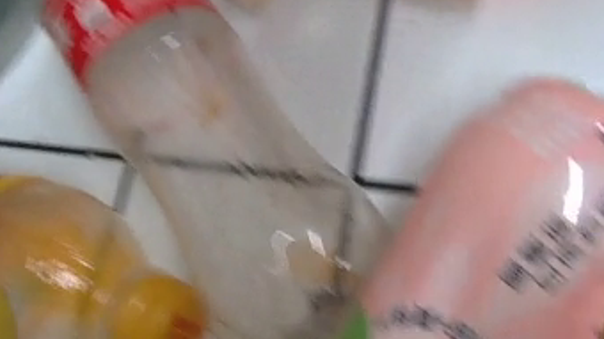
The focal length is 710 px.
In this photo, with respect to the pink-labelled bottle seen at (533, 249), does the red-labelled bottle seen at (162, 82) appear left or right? left
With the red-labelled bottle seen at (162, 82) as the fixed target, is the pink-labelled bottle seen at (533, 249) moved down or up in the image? up
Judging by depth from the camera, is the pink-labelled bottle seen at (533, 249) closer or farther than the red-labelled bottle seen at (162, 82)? closer
